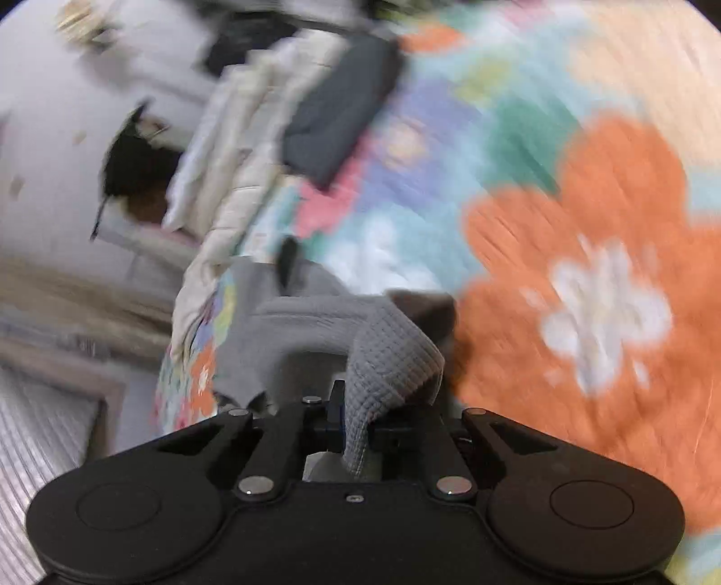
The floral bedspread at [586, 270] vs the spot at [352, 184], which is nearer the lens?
the floral bedspread at [586, 270]
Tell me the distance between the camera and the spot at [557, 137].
0.124 m
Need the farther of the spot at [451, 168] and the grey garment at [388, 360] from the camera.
the spot at [451, 168]
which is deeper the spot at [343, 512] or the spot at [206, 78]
the spot at [206, 78]
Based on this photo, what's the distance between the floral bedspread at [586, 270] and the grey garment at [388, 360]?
0.085 m
